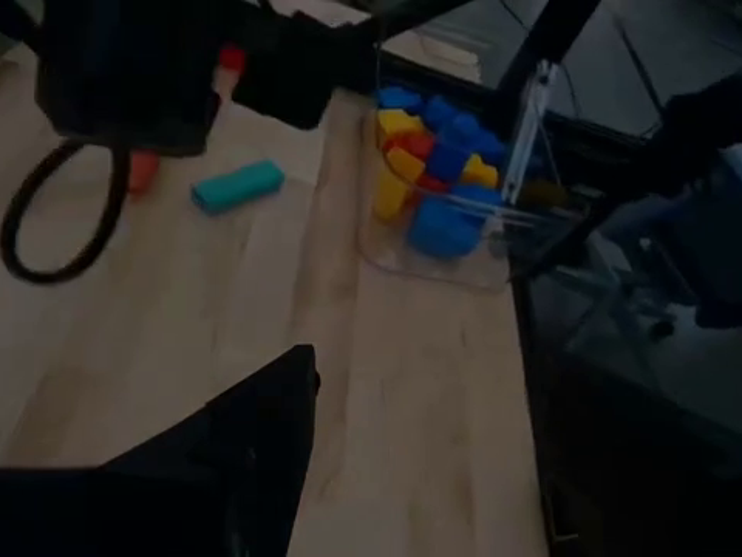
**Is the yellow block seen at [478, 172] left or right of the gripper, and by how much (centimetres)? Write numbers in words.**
Eight centimetres to the right.

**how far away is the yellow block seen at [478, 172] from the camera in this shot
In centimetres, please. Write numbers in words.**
Forty-eight centimetres.

